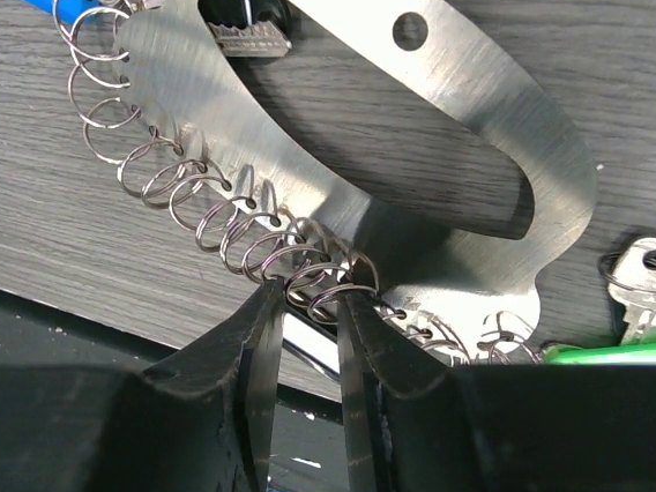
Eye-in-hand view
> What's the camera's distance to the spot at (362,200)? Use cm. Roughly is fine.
13cm from the camera.
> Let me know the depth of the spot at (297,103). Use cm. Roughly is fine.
Roughly 13cm from the viewpoint.
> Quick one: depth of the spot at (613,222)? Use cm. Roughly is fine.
Somewhere near 12cm.
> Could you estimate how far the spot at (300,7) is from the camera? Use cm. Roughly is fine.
It's roughly 11cm from the lens.
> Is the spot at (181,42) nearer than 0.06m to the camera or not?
no
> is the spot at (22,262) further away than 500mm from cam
no
